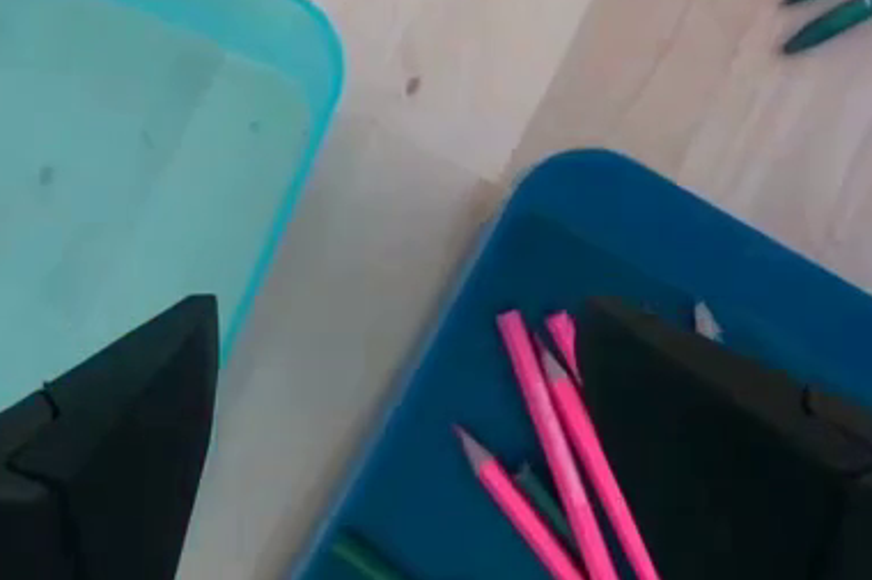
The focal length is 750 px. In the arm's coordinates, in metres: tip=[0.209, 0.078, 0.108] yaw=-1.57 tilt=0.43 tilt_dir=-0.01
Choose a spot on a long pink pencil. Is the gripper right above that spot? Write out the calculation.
Long pink pencil: at (508, 322)
Going straight down, the gripper lands at: (367, 294)
Gap right in the image ≈ 0.041 m
Gap up in the image ≈ -0.008 m
Image right, in the arm's axes = (cos(yaw), sin(yaw)) = (cos(-1.57), sin(-1.57)) = (0.001, -1.000)
Image up, in the arm's axes = (-sin(yaw), cos(yaw)) = (1.000, 0.001)
Move = gap right · image right + gap up · image up = 0.041 · (0.001, -1.000) + (-0.008) · (1.000, 0.001) = (-0.008, -0.041) m
New position = tip + move = (0.209, 0.078) + (-0.008, -0.041) = (0.201, 0.037) m
Distance to move = √((-0.008)² + (-0.041)²) = 0.042 m
Lined up (within 0.02 m)? 0.042 ≥ 0.02, so no
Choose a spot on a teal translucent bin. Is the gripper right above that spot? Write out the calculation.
Teal translucent bin: at (115, 106)
Going straight down, the gripper lands at: (367, 294)
Gap right in the image ≈ -0.079 m
Gap up in the image ≈ 0.059 m
Image right, in the arm's axes = (cos(yaw), sin(yaw)) = (cos(-1.57), sin(-1.57)) = (0.001, -1.000)
Image up, in the arm's axes = (-sin(yaw), cos(yaw)) = (1.000, 0.001)
Move = gap right · image right + gap up · image up = -0.079 · (0.001, -1.000) + 0.059 · (1.000, 0.001) = (0.059, 0.079) m
New position = tip + move = (0.209, 0.078) + (0.059, 0.079) = (0.268, 0.157) m
Distance to move = √(0.059² + 0.079²) = 0.099 m
Lined up (within 0.02 m)? 0.099 ≥ 0.02, so no
